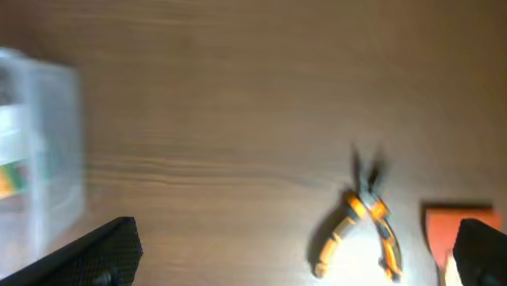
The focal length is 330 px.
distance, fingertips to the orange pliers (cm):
30.9
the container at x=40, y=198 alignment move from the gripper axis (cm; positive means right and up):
-21.0, -10.5
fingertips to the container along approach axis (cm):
14.2
